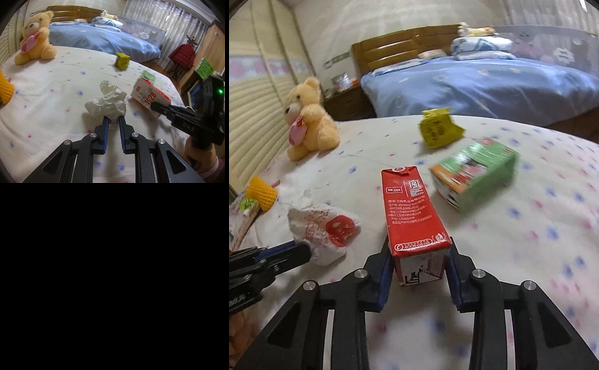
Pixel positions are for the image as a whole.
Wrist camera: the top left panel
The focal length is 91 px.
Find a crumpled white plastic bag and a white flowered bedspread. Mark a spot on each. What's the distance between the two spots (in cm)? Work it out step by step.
Crumpled white plastic bag: at (108, 104), depth ≈ 12.2 cm
White flowered bedspread: at (49, 112), depth ≈ 14.1 cm
Offset across the image ≈ 11.9 cm
Depth offset = 14.1 − 12.2 = 1.9 cm
Distance = √(offset across the image² + depth offset²) = √(11.9² + 1.9²) = 12.1 cm
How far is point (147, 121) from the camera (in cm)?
20.2
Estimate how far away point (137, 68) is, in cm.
38.1
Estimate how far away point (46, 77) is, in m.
0.20
